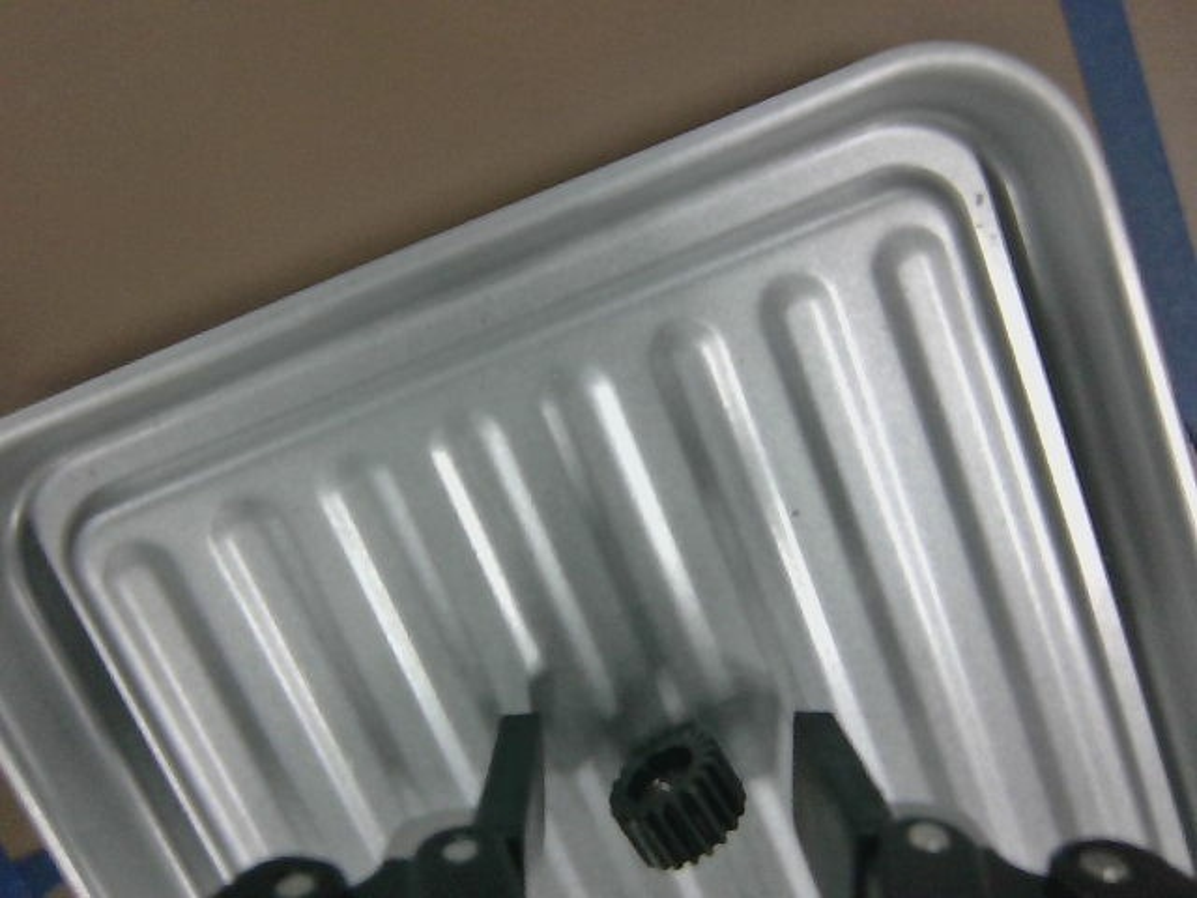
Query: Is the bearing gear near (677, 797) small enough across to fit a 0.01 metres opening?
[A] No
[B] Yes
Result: A
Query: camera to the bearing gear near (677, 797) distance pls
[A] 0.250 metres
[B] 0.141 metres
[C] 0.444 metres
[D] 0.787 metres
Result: B
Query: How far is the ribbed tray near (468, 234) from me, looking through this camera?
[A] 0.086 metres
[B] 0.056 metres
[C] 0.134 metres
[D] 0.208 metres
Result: C
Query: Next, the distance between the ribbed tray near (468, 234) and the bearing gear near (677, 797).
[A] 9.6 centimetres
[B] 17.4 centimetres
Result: A
